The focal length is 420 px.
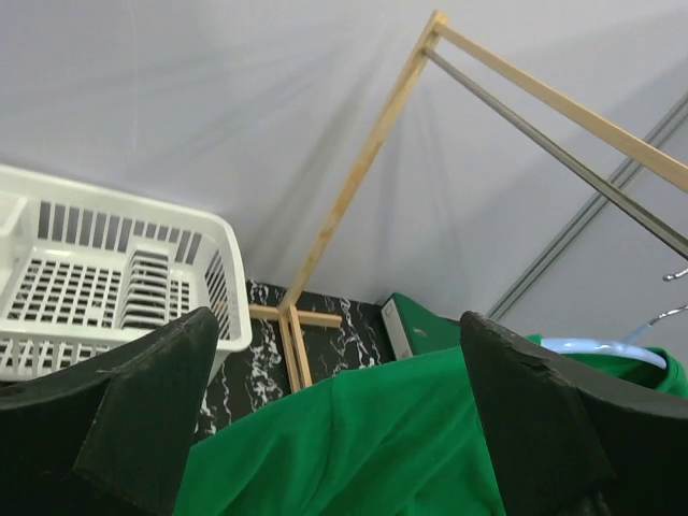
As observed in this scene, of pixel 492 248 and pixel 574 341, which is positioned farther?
pixel 492 248

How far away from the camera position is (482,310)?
118.0 centimetres

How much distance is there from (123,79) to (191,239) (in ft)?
0.941

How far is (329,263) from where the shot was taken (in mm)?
933

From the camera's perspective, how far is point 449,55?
2.264 feet

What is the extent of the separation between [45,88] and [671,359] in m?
0.795

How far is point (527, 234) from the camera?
1.022 m

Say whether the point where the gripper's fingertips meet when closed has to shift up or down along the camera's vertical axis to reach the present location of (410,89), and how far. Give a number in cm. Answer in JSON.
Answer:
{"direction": "up", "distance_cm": 26.9}

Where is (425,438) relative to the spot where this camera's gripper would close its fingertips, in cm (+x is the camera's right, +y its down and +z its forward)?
(5.5, 9.9, 13.1)

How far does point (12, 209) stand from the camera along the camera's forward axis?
0.626 metres

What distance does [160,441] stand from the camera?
10.2cm

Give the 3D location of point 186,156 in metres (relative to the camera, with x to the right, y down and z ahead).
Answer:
(-0.266, -0.176, 0.697)

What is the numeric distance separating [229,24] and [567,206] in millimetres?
823

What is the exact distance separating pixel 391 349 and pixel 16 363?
0.670 metres

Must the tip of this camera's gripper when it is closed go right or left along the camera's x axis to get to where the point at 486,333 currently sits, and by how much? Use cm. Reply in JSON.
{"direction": "right", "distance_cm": 4.5}

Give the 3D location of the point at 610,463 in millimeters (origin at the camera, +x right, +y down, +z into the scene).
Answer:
(45, 34, 70)

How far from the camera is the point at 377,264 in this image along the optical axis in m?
0.970

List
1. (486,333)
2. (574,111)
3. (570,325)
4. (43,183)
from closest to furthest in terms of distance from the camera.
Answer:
(486,333), (574,111), (43,183), (570,325)

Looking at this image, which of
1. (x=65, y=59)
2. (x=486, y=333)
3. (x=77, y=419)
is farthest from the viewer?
(x=65, y=59)

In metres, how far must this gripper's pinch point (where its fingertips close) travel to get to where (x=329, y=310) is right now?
0.810

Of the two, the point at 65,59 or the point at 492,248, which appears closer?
the point at 65,59

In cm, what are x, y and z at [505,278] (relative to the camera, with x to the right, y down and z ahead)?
(42.6, 4.5, 111.3)

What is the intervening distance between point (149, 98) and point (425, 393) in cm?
60.2

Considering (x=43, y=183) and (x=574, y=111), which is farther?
(x=43, y=183)

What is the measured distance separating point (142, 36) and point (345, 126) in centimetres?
33.1

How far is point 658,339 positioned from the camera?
2.717ft

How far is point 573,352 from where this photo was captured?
0.269 m
